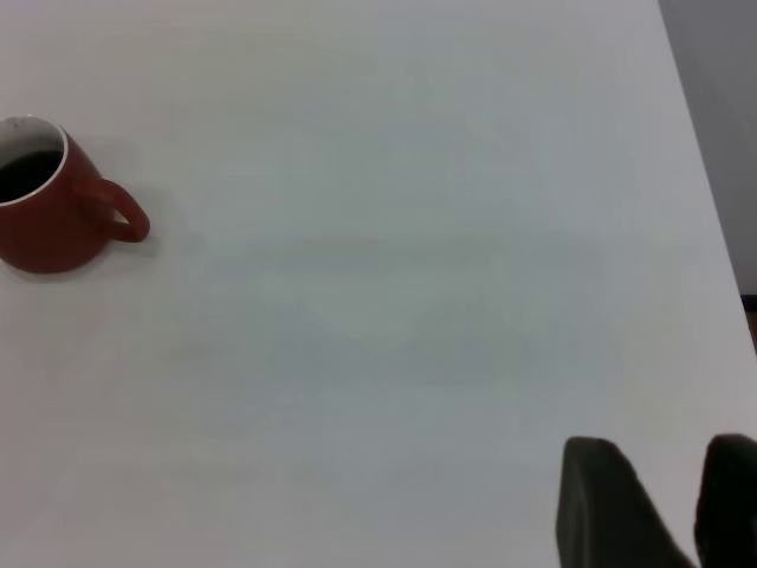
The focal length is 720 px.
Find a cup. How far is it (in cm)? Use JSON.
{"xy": [53, 224], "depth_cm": 48.9}
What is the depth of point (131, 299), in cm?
52.5
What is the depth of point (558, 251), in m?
0.547
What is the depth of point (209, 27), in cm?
65.6
